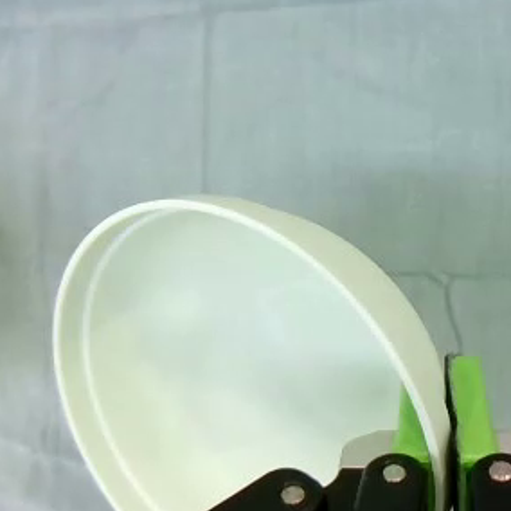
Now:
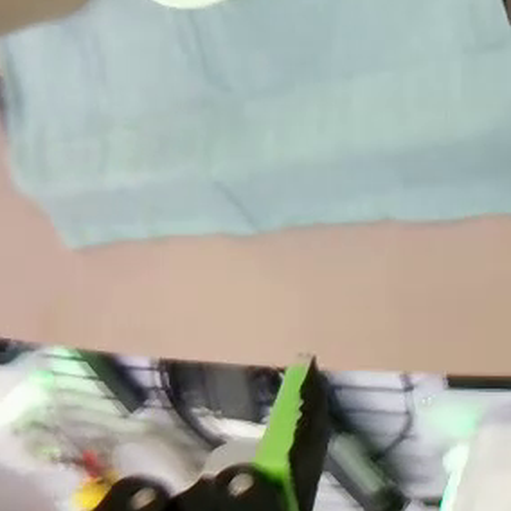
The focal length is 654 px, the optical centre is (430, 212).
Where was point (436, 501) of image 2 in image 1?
out of view
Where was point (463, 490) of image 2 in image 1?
out of view
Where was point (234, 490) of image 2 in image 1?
on the gripper
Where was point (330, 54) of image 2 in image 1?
hidden
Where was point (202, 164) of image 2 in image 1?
out of view
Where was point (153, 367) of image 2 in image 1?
out of view
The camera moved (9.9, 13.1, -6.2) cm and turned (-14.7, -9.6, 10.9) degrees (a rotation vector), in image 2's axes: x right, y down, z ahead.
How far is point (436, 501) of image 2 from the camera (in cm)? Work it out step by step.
Same point in image 1: out of view, so can't triangulate
Depth by eye ≈ 63.7 cm
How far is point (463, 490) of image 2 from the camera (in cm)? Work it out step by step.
Same point in image 1: out of view, so can't triangulate
Depth by eye ≈ 52.7 cm
